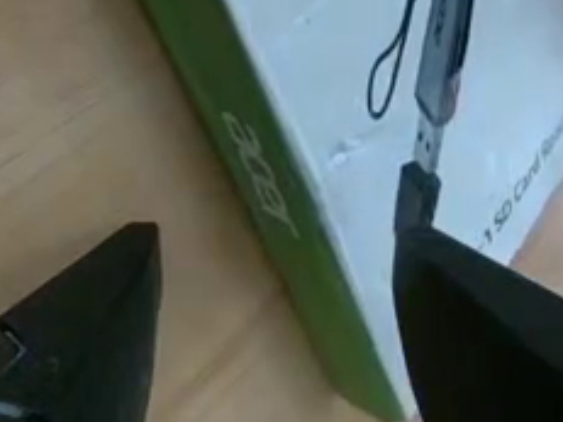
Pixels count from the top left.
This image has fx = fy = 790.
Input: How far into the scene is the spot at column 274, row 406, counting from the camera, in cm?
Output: Roughly 13.9 centimetres.
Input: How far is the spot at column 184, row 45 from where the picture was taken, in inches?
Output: Roughly 4.1 inches.
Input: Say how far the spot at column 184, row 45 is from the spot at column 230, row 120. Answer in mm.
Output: Roughly 13 millimetres.
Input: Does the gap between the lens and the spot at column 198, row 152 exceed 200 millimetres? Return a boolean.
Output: False
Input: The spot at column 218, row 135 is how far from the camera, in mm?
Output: Roughly 113 millimetres.
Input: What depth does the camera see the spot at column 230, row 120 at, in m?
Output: Roughly 0.111 metres.
